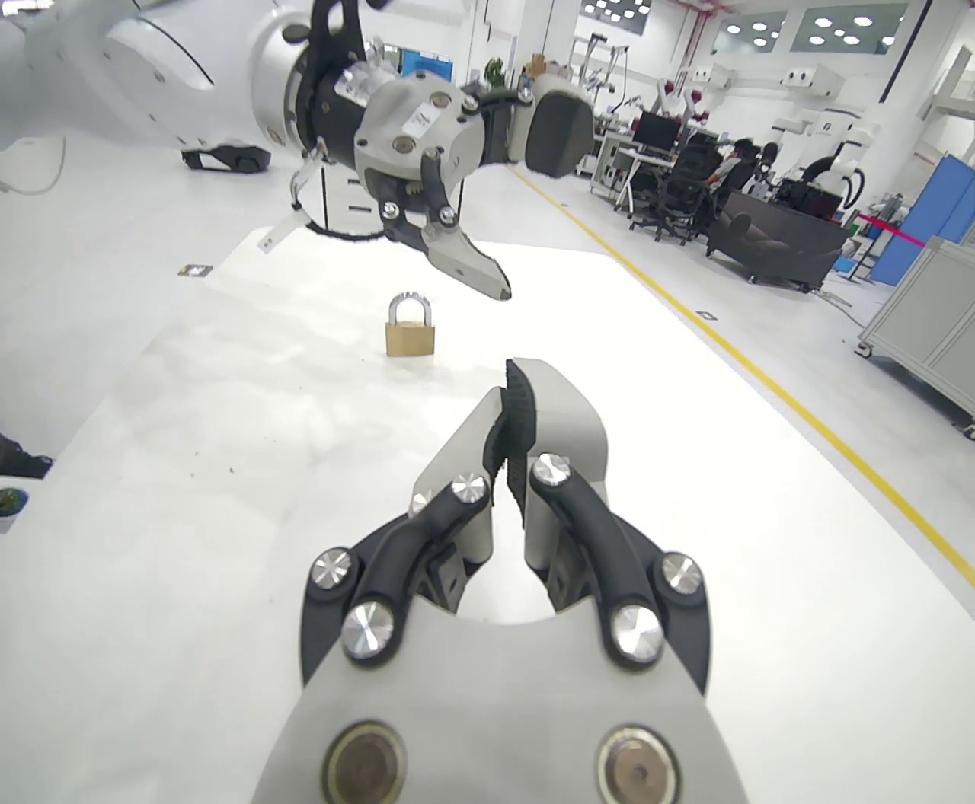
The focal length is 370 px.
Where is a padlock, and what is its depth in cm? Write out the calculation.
Pixel: (407, 339)
Endpoints: (386, 324), (432, 324)
Apparent size = 432 − 386 = 46 px
Real size ≈ 4.3 cm
Depth = focal length × real size ÷ apparent size = 370 × 4.3 ÷ 46 = 34.6 cm
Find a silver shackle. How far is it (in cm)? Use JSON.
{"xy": [407, 294], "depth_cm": 34.6}
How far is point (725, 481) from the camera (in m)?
0.282
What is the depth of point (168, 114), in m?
0.199
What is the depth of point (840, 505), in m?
0.278
